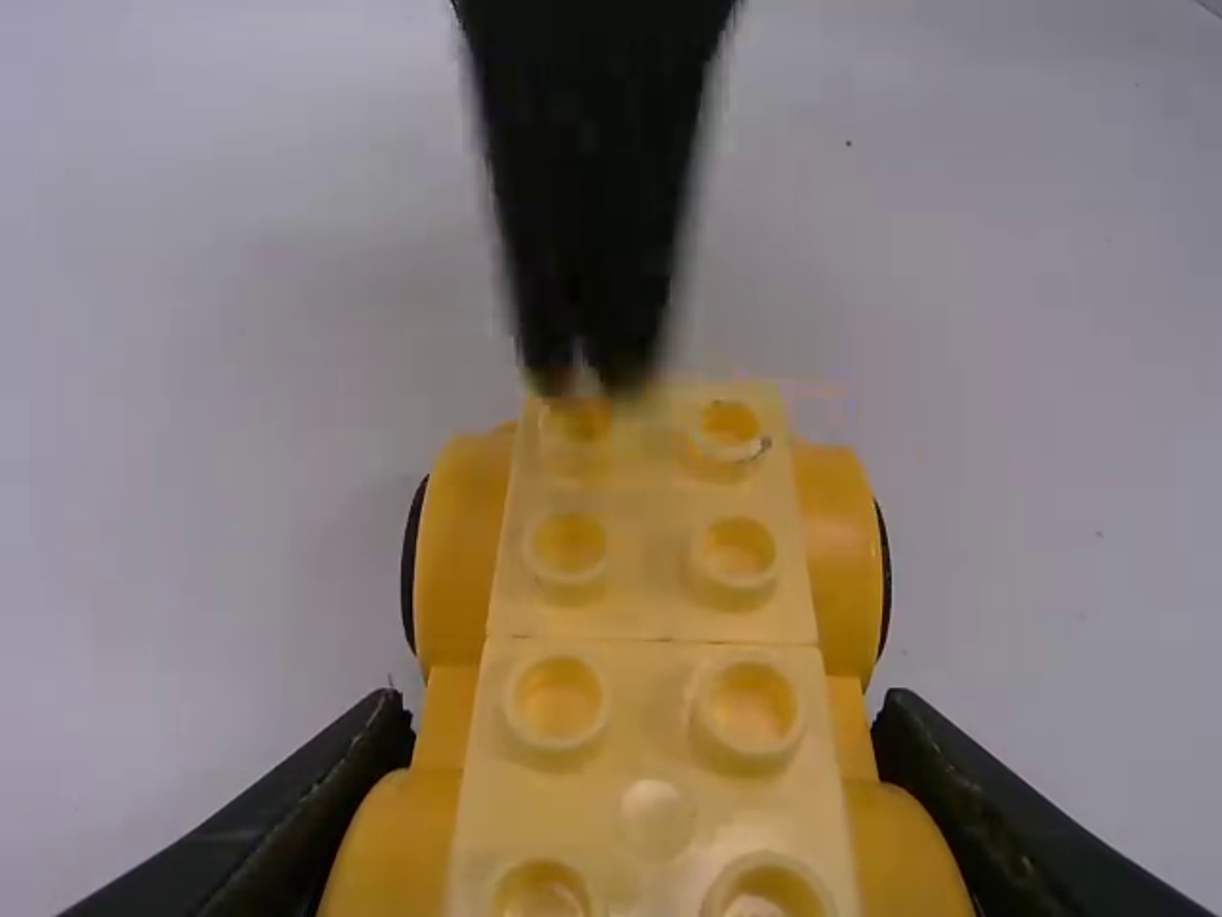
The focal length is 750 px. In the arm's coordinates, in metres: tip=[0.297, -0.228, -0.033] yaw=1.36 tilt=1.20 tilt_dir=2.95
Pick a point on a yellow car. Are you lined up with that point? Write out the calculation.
Yellow car: at (653, 660)
Spot straight below the gripper: (631, 736)
Offset right in the picture ≈ 0.002 m
Offset up in the picture ≈ -0.007 m (measured parallel to the ground, though from here the point appears above the landing spot)
Picture right, in the arm's axes = (cos(yaw), sin(yaw)) = (cos(1.36), sin(1.36)) = (0.209, 0.978)
Picture up, in the arm's axes = (-sin(yaw), cos(yaw)) = (-0.978, 0.209)
Move = offset right * picture right + offset up * picture up = 0.002 * (0.209, 0.978) + (-0.007) * (-0.978, 0.209) = (0.007, 0.000) m
Goal = tip + move = (0.297, -0.228) + (0.007, 0.000) = (0.304, -0.228) m
Length of the move = sqrt(0.007^2 + 0.000^2) = 0.007 m
Lined up (within 0.02 m)? 0.007 < 0.02, so yes
